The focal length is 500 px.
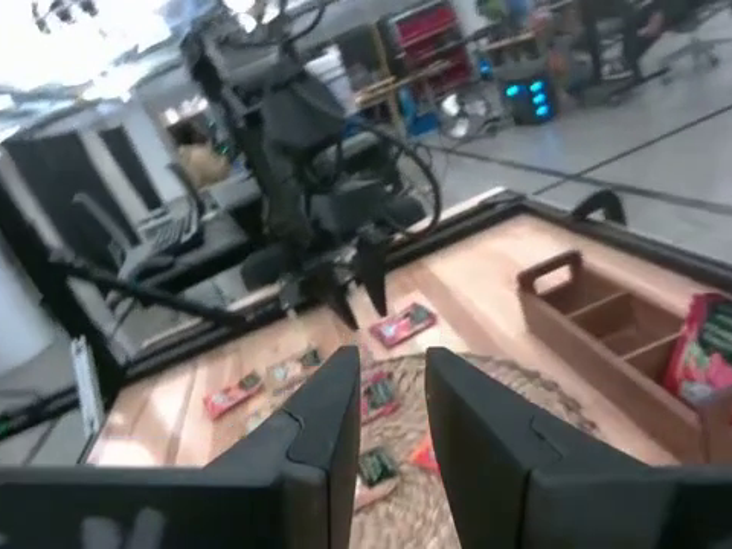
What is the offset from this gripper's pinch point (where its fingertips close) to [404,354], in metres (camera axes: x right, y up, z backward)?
(0.038, -0.073, -0.462)

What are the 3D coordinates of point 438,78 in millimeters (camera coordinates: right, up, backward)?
(738, 2013, -5134)

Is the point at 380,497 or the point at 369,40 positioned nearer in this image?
the point at 380,497

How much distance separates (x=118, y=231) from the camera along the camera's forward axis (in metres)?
3.298

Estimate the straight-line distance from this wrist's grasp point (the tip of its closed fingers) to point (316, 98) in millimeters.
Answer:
335

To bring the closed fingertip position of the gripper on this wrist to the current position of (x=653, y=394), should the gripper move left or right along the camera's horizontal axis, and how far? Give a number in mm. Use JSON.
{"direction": "right", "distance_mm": 186}

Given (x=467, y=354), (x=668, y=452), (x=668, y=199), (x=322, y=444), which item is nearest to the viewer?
(x=322, y=444)

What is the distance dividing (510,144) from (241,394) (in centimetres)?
448.6

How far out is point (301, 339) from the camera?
0.703m

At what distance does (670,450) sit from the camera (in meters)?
0.344

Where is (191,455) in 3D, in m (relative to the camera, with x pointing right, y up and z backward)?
(-0.195, -0.202, -0.543)

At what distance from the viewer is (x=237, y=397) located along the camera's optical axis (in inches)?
24.32

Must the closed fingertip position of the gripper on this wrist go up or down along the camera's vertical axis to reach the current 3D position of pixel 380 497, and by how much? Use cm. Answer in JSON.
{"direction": "down", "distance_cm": 15.4}

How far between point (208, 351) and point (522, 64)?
4.897m

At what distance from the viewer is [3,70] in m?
3.568

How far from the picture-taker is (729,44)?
4543 mm

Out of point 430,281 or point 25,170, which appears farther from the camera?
point 25,170

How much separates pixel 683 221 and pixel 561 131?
2210mm

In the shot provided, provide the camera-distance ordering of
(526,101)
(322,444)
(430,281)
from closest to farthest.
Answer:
(322,444), (430,281), (526,101)

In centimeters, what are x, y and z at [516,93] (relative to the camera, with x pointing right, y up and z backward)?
(143.1, 172.8, -480.4)

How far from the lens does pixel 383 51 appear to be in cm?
507.6

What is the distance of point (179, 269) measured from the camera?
1101 millimetres

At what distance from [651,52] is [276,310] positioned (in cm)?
493.7

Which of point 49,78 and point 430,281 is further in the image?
point 49,78

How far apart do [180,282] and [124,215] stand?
278.4cm

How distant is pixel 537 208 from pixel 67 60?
4.169m

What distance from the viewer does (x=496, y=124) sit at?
5.140m
